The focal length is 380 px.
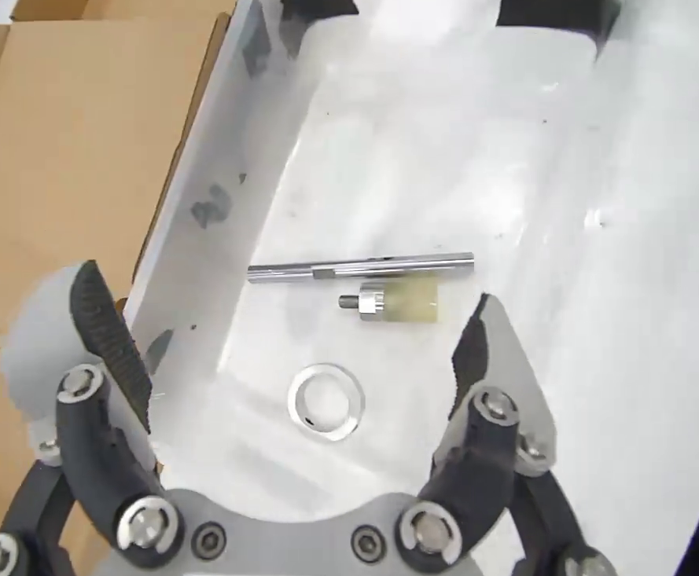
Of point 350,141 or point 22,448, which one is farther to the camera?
point 22,448

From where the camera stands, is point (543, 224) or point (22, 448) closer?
point (543, 224)

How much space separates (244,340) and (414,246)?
0.140 m

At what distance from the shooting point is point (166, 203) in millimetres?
196

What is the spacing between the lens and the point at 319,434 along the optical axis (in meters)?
0.252

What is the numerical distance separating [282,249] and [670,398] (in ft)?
0.807

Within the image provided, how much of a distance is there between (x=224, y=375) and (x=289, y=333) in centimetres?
6.2

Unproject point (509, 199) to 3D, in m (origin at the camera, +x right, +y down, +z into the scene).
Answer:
(0.100, -0.056, 0.252)

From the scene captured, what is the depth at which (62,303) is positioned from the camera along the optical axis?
0.079 metres

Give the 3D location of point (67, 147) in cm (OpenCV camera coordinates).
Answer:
(-23.8, -12.0, 27.8)

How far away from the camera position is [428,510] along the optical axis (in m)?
0.064

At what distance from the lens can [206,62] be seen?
0.195 meters

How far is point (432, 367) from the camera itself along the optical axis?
24.9 centimetres

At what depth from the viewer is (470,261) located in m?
0.247

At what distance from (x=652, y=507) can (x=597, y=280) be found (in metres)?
0.125

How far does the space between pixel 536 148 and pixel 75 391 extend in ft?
0.902

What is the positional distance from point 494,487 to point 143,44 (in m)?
0.350

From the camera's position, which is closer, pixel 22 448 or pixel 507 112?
pixel 507 112

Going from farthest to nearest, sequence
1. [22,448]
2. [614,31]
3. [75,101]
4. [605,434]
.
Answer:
1. [22,448]
2. [75,101]
3. [614,31]
4. [605,434]

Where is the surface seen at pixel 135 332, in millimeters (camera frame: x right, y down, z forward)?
(-121, 26, 198)

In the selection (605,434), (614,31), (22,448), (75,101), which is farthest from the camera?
(22,448)

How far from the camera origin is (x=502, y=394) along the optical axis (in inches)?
3.71

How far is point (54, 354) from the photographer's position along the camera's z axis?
2.87 inches
